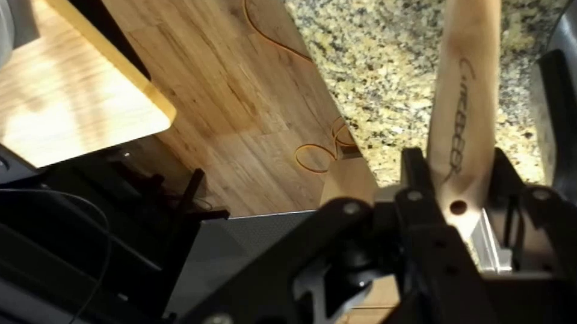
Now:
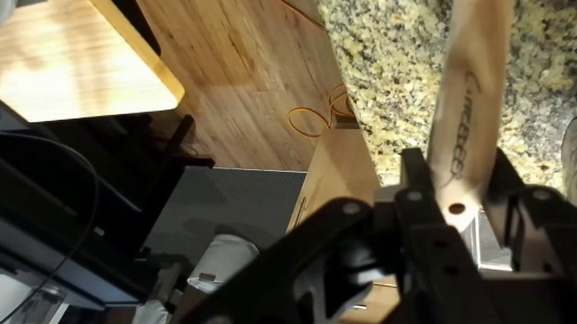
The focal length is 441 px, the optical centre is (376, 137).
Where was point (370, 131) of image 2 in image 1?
[356, 126]
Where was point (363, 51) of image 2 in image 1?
[333, 42]
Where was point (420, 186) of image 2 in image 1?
on the gripper
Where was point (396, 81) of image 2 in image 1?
[370, 67]
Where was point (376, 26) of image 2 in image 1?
[341, 14]
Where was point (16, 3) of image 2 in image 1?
[13, 45]
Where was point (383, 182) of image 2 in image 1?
[380, 180]
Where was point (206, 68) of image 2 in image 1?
[210, 119]
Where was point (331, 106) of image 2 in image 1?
[334, 138]
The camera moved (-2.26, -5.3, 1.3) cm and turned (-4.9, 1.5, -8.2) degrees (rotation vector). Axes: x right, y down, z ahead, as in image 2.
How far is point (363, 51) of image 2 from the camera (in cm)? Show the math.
Match in image 1: (333, 42)
Lens distortion: small
Without the rotation = (333, 42) rotated by (4.9, -1.5, 8.2) degrees = (337, -5)
Disparity in y = -5 − 51 = -56 px
Pixels from centre = -5 − 137 = -142 px
Depth = (focal length × move down − pixels from centre × move ahead) / disparity = (441 × (-5.3) − (-142) × 1.3) / (-56) = (-2337.3 − (-184.6)) / (-56) = -2152.7 / (-56) = 38.4 cm
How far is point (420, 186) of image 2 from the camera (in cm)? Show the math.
Match in image 1: it moves with the camera, so can't triangulate
Depth ≈ 13.5 cm
